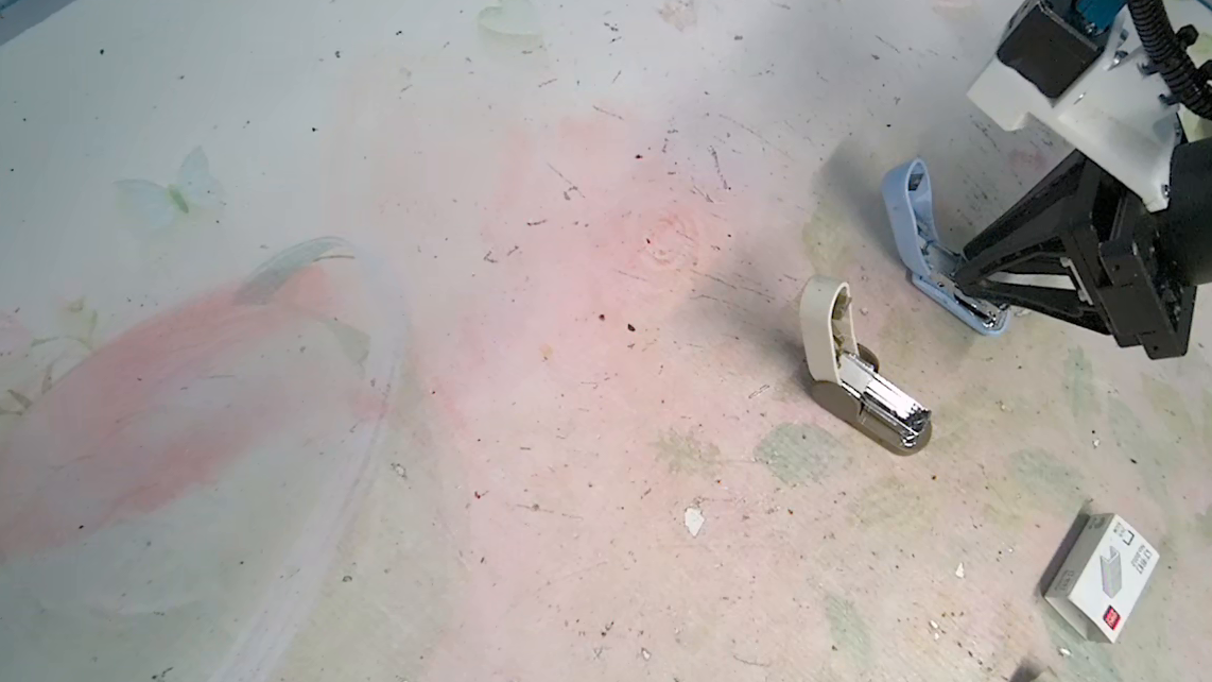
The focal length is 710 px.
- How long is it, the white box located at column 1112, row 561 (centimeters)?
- 5.8 cm
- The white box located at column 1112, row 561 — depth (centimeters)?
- 35.8 cm
